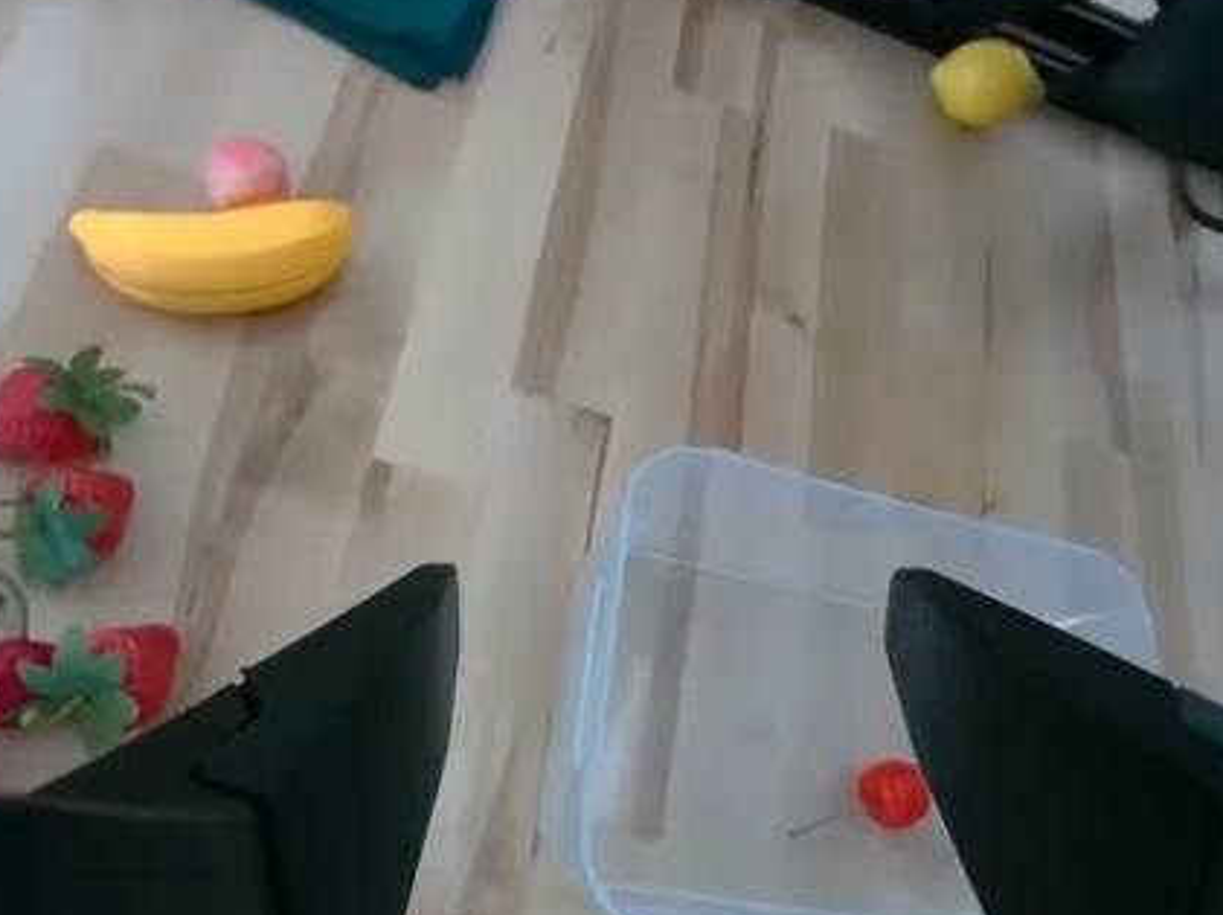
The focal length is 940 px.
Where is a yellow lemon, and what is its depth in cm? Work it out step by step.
Position in the image: (989, 85)
Endpoints: (940, 104), (1028, 59)
Apparent size = √((1028 − 940)² + (104 − 59)²) = 99 px
Physical size ≈ 5.0 cm
Depth = focal length × physical size / apparent size = 940 × 5.0 / 99 = 47.5 cm
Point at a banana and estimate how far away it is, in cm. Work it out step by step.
Position in the image: (213, 248)
Endpoints: (90, 265), (348, 254)
Apparent size = √((348 − 90)² + (265 − 254)²) = 258 px
Physical size ≈ 8.7 cm
Depth = focal length × physical size / apparent size = 940 × 8.7 / 258 = 31.7 cm
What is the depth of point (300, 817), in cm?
6.2
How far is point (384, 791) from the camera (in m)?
0.079
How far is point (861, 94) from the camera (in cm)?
50.1
